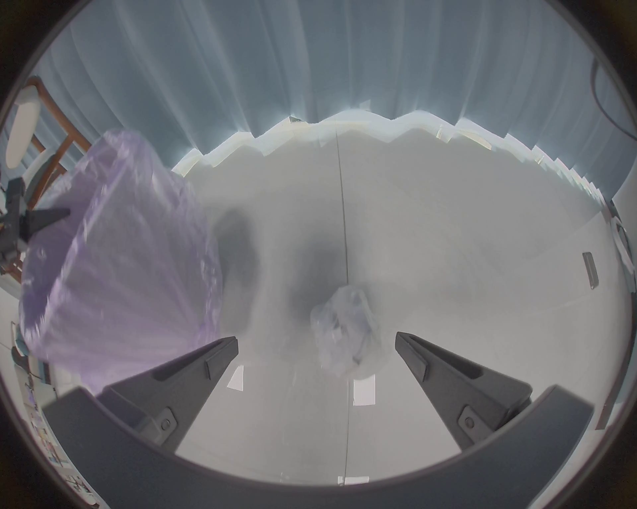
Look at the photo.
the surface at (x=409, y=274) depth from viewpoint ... 9 in
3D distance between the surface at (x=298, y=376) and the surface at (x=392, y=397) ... 5 in
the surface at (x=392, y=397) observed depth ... 7 in
